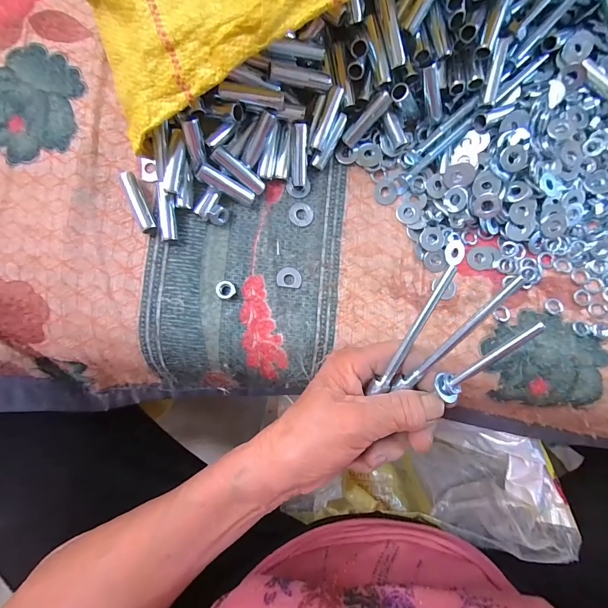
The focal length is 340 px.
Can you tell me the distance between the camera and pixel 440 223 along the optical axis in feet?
0.87

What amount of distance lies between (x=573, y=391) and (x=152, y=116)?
350 millimetres

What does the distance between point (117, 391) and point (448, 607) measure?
0.29 meters

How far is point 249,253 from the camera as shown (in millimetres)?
257

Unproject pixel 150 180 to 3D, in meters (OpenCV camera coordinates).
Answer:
(-0.113, -0.090, 0.250)

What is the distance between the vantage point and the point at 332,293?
257 millimetres

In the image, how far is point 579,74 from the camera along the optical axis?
0.834ft

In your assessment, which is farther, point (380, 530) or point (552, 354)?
point (380, 530)

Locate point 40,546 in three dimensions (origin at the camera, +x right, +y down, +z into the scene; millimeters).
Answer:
(-215, 197, 279)

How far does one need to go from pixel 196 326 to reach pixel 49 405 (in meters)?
0.13

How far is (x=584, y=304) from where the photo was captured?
0.890ft

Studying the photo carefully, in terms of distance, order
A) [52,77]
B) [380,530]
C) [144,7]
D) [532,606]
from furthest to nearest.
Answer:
[380,530] > [52,77] > [532,606] > [144,7]

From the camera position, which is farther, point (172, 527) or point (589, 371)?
point (589, 371)

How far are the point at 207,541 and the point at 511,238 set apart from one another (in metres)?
0.30

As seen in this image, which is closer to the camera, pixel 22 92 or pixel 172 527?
pixel 172 527

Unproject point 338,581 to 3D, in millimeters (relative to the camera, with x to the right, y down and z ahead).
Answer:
(27, 217, 268)

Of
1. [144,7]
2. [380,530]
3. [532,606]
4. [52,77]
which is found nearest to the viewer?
[144,7]

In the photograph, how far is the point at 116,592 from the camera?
19.9 centimetres

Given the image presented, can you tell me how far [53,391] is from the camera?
0.27 meters

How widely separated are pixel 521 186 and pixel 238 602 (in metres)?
0.34

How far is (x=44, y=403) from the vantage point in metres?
0.26

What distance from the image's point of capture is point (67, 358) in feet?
0.82

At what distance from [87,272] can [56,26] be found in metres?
0.18
